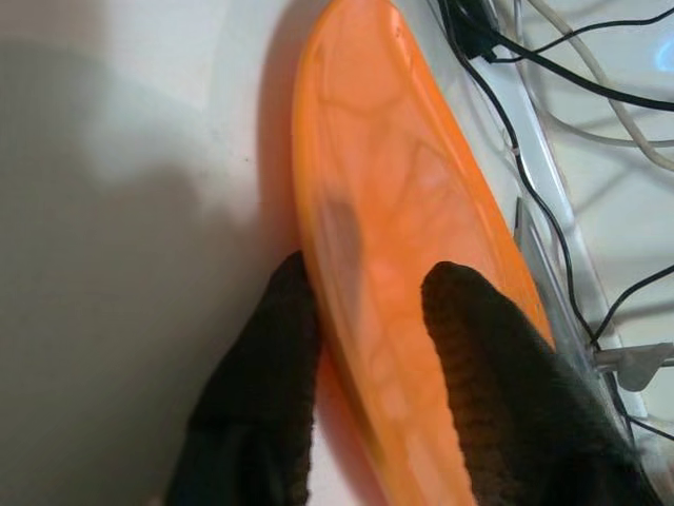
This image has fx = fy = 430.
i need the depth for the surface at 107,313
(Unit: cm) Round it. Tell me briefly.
About 7cm.
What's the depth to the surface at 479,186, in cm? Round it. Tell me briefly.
26cm or so.
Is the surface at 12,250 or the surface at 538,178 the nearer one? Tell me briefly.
The surface at 12,250, I think.
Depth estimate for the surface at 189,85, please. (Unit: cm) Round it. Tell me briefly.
I'd estimate 10cm.
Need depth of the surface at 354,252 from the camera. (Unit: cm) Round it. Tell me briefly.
The depth is 13cm.
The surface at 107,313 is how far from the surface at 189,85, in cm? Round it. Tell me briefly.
Just about 6cm.
